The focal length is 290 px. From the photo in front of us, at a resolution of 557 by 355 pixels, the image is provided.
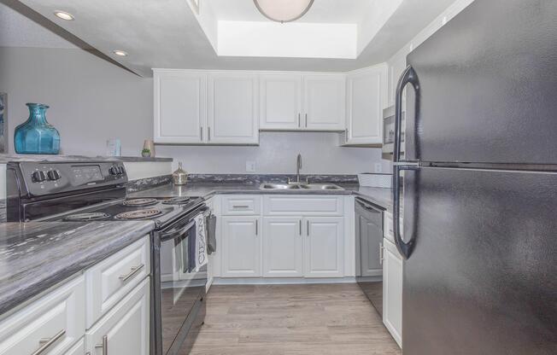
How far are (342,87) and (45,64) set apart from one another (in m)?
3.27

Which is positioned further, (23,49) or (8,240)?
(23,49)

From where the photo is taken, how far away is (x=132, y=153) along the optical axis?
3246mm

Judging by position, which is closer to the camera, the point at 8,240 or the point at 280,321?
the point at 8,240

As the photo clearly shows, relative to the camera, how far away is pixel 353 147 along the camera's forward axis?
329 centimetres

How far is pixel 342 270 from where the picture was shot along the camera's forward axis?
2645 mm

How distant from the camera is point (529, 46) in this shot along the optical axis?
0.53 metres

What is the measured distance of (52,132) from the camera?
166 cm

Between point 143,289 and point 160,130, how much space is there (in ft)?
6.71

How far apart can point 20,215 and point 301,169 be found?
8.26 feet

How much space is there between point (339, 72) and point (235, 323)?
8.08 feet

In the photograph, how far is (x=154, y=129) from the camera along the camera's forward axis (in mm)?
2881

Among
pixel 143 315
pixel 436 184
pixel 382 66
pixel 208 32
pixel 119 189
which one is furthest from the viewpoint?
pixel 382 66

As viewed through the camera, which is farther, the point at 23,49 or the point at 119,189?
the point at 23,49

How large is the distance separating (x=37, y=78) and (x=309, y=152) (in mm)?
3143

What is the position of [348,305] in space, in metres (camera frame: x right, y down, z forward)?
(0.55, 1.01, 2.28)

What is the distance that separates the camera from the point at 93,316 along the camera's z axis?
83 centimetres

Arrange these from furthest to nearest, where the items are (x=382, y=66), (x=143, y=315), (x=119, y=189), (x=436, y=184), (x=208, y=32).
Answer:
1. (x=382, y=66)
2. (x=208, y=32)
3. (x=119, y=189)
4. (x=143, y=315)
5. (x=436, y=184)

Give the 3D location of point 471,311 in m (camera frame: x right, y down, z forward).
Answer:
(0.46, 0.32, 0.70)

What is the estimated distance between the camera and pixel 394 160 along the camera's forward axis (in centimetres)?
103

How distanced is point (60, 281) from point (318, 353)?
151 centimetres

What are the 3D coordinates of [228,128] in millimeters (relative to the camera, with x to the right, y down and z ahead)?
(-504, -495, 2920)

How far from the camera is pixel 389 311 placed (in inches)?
72.2
